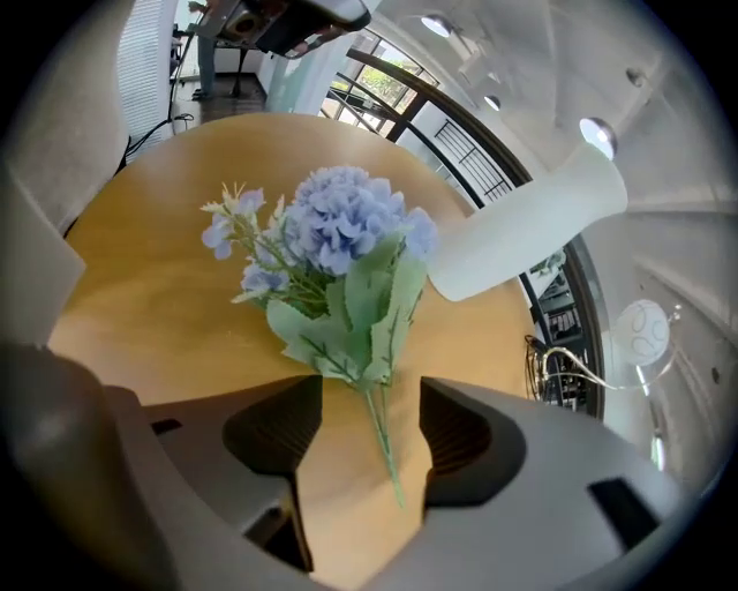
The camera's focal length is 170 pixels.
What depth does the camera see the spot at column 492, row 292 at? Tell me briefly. Roughly 11.2 in.
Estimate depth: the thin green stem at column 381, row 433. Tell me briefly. Estimated at 4.2 in.
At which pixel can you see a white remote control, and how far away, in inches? I can't see the white remote control here.
